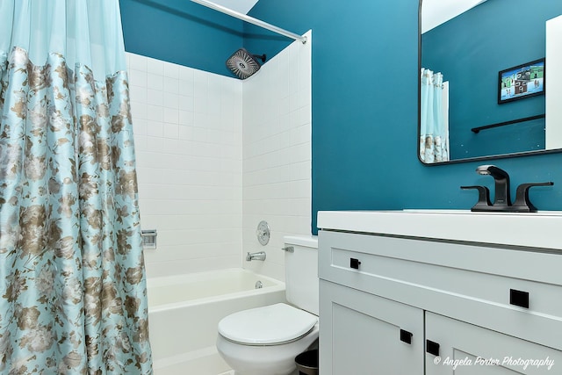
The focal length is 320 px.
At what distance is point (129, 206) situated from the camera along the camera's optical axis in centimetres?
146

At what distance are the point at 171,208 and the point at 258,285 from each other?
884mm

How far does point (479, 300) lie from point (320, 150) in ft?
4.43

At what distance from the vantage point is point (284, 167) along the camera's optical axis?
2.29 meters

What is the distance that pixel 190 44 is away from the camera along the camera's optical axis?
8.68ft

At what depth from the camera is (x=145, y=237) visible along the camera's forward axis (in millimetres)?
2367

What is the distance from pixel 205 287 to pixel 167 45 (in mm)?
1925

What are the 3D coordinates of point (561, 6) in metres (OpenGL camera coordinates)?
(0.89, 0.57, -1.03)

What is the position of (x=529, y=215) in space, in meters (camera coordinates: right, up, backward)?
(0.52, -0.06, -0.67)

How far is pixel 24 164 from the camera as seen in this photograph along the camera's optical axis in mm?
1271

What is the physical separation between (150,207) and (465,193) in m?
2.05

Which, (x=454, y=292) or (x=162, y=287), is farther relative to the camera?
(x=162, y=287)

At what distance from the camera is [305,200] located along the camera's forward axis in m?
2.09

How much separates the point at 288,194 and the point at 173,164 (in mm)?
951

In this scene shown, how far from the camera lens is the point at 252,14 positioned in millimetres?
2795

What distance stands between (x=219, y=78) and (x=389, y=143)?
5.74 ft

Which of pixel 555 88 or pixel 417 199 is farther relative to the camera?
pixel 417 199

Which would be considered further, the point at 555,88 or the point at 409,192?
the point at 409,192

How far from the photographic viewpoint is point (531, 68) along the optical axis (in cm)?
108

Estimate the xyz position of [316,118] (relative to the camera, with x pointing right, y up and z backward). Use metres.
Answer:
(0.22, 0.43, -2.01)

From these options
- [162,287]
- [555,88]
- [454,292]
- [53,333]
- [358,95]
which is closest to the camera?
[454,292]

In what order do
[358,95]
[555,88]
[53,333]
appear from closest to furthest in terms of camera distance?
[555,88] < [53,333] < [358,95]

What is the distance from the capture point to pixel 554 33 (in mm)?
1038
